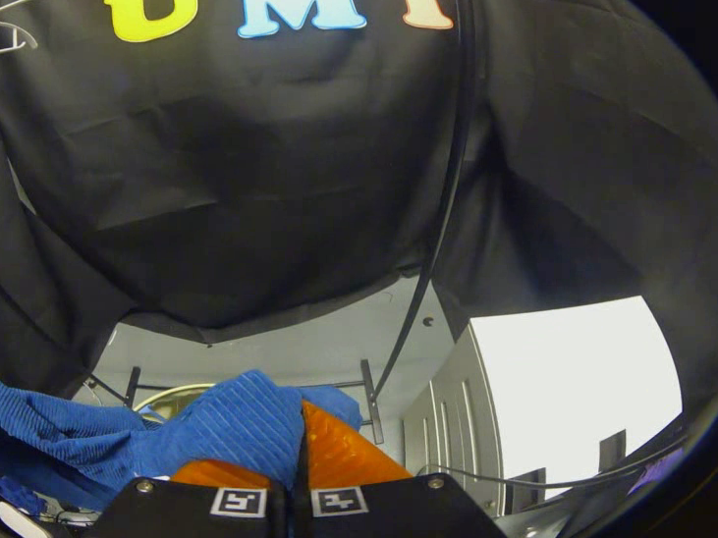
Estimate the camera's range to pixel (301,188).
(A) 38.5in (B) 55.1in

A

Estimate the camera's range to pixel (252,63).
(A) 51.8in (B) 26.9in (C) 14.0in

B

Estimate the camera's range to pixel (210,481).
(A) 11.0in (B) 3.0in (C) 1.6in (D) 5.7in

B

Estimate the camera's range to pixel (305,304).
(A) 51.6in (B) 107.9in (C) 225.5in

A

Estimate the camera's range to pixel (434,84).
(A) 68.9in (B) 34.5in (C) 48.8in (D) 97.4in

B

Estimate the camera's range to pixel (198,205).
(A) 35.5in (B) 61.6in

A

